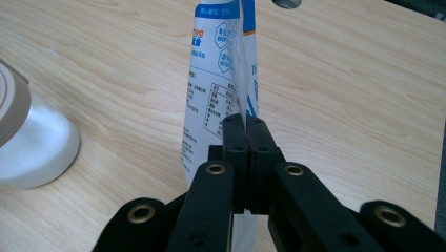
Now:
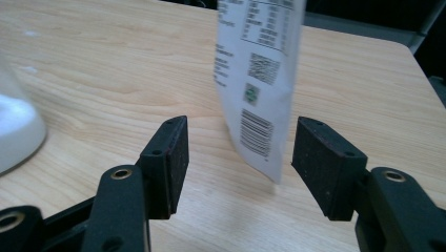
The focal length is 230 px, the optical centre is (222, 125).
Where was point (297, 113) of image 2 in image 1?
[293, 131]
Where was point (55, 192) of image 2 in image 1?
[94, 197]
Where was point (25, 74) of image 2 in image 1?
[49, 59]
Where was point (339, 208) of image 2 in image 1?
on the gripper
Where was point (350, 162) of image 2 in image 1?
on the gripper
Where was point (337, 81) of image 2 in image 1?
[347, 88]
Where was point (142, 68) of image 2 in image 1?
[155, 57]
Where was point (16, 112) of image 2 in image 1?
[55, 133]
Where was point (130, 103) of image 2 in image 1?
[145, 107]
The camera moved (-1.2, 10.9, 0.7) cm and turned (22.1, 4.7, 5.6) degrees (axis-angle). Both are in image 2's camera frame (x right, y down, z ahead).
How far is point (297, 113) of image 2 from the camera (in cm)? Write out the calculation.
Same point in image 1: (293, 131)
Lens distortion: small
Without the rotation = (293, 131) rotated by (-22.1, -4.7, -5.6) degrees = (282, 217)
Parallax in y = 217 - 113 = 104 px
Pixels from centre = 217 - 125 = 92 px
Depth = (focal length × move down - pixels from centre × move ahead) / parallax = (230 × 10.9 - 92 × 0.7) / 104 = (2507 - 64.4) / 104 = 2442.6 / 104 = 23.5 cm
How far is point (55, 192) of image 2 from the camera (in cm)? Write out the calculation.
Same point in image 1: (94, 197)
Lens distortion: small
Without the rotation = (94, 197) rotated by (-22.1, -4.7, -5.6) degrees = (45, 343)
Parallax in y = 343 - 192 = 151 px
Pixels from centre = 343 - 125 = 218 px
Depth = (focal length × move down - pixels from centre × move ahead) / parallax = (230 × 10.9 - 218 × 0.7) / 151 = (2507 - 152.6) / 151 = 2354.4 / 151 = 15.6 cm
